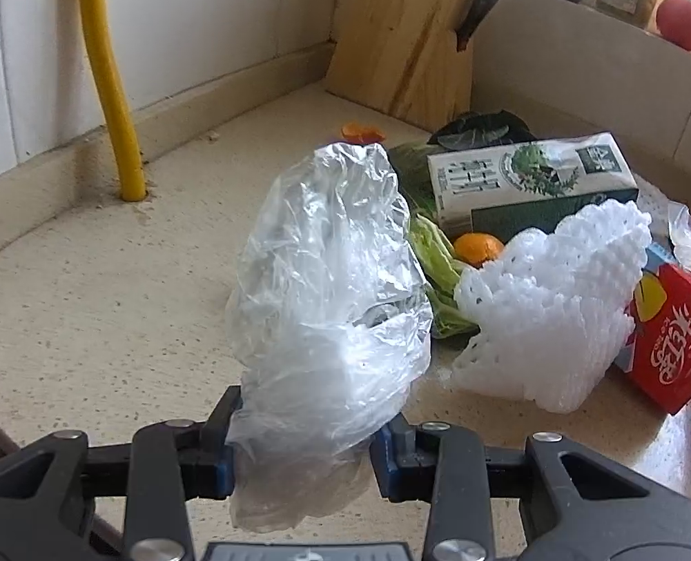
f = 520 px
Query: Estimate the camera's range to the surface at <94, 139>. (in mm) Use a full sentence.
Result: The surface at <94, 139> appears at a camera distance of 327 mm.
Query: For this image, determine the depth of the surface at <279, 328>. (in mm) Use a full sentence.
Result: From the lens, the surface at <279, 328> is about 107 mm away.
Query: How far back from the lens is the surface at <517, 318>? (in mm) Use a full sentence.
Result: Judging by eye, the surface at <517, 318> is 217 mm from the camera.
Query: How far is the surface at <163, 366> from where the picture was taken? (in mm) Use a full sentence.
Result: The surface at <163, 366> appears at a camera distance of 238 mm.
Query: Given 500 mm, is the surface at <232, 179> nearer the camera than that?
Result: Yes
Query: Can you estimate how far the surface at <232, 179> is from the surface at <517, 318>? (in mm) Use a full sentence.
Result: distance from the surface at <517, 318> to the surface at <232, 179> is roughly 252 mm
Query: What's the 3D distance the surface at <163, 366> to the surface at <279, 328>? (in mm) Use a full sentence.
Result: Measured in 3D, the distance from the surface at <163, 366> to the surface at <279, 328> is 154 mm.
